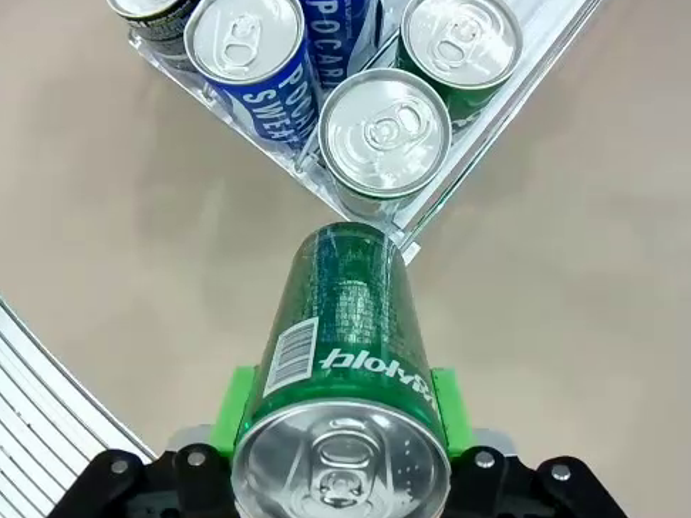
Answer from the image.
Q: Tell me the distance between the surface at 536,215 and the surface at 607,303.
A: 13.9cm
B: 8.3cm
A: B
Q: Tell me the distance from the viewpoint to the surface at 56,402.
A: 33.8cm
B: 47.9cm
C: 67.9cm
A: B
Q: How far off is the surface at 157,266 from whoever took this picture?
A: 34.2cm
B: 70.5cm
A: A
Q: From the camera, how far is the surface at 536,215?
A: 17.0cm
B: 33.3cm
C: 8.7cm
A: B
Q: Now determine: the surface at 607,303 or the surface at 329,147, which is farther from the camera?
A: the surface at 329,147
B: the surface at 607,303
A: B
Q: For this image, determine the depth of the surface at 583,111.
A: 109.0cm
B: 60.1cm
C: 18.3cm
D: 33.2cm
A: D
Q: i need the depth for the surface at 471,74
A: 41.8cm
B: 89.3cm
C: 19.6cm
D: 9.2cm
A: C
